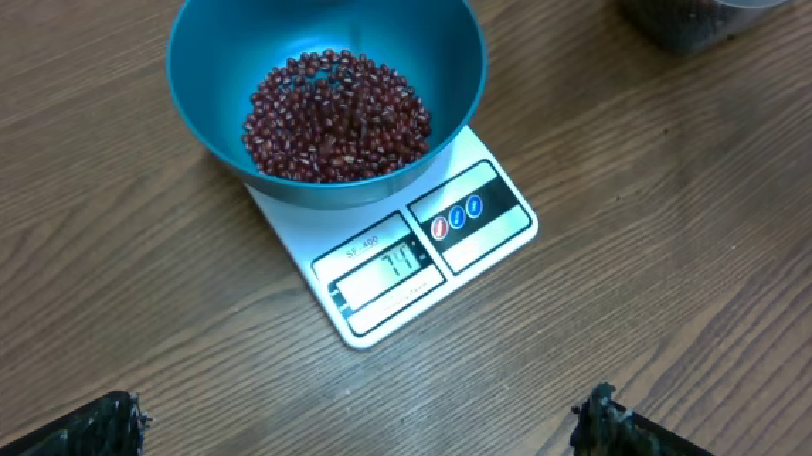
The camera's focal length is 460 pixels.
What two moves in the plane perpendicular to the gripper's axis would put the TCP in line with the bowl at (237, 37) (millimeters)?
left 79 mm, up 69 mm
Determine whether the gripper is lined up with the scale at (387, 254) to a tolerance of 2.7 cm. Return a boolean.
false
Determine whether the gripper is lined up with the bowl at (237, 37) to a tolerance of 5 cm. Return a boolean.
false
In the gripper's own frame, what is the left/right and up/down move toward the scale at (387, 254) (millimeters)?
right 14 mm, down 55 mm
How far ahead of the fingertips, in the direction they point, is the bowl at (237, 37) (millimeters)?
242 mm
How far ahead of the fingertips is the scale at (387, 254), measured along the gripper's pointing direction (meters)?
0.193 m
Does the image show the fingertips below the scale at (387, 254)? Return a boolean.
true
